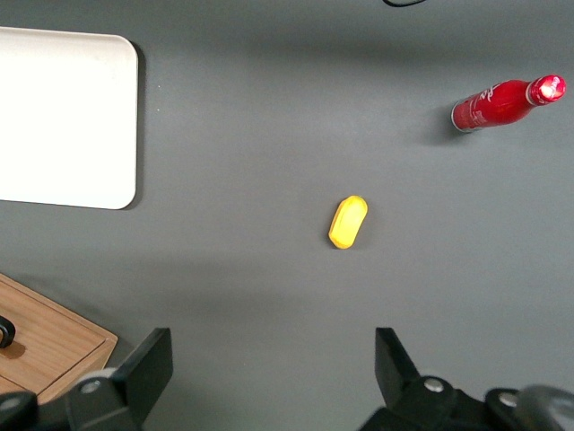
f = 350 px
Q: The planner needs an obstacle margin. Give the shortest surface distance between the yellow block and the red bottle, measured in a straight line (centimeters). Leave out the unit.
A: 17.1
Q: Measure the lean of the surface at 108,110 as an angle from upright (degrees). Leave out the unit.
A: 90
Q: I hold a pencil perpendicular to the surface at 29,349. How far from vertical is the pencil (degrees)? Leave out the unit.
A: 77
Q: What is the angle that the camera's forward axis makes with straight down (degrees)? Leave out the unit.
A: 7
